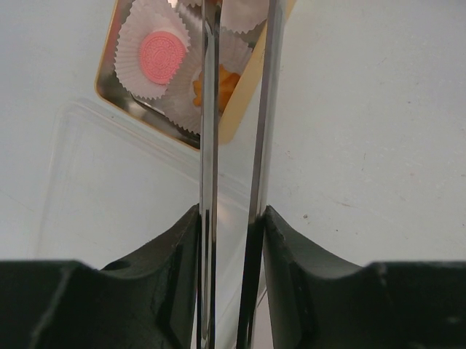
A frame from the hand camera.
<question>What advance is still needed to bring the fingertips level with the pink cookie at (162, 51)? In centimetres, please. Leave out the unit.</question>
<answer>16.1</answer>
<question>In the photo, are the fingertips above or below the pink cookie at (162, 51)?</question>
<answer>Below</answer>
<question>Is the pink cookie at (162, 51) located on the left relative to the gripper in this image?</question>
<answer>Yes</answer>
